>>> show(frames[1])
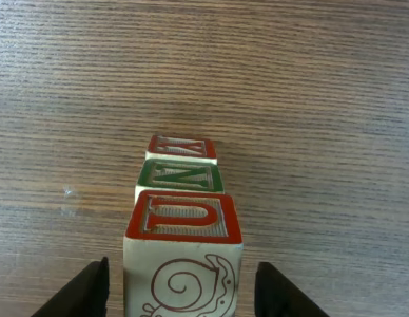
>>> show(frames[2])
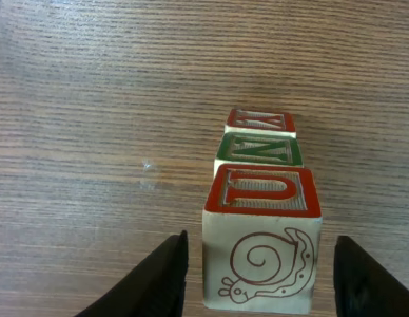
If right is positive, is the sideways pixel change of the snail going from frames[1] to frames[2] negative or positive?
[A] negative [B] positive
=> B
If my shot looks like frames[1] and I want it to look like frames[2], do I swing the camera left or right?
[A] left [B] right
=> A
